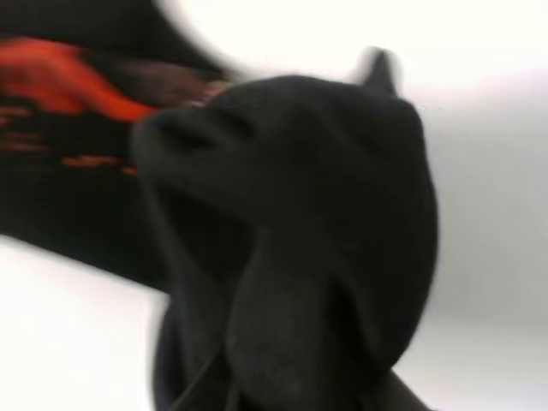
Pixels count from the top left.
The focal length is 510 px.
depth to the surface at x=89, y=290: 33 cm.
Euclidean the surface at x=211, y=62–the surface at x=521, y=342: 22 cm.
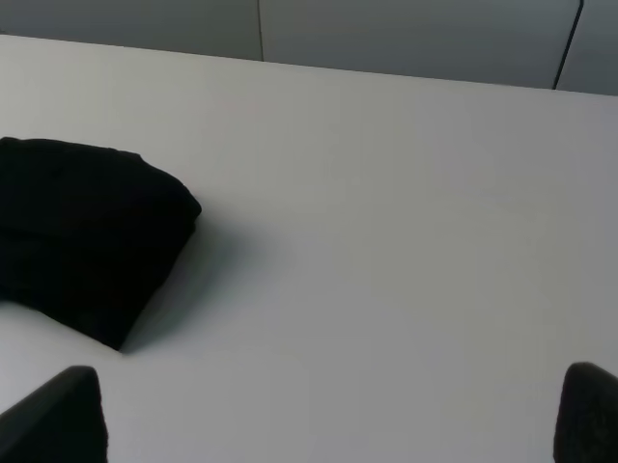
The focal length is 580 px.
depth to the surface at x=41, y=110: 62 cm.
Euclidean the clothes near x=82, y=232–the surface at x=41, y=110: 27 cm.
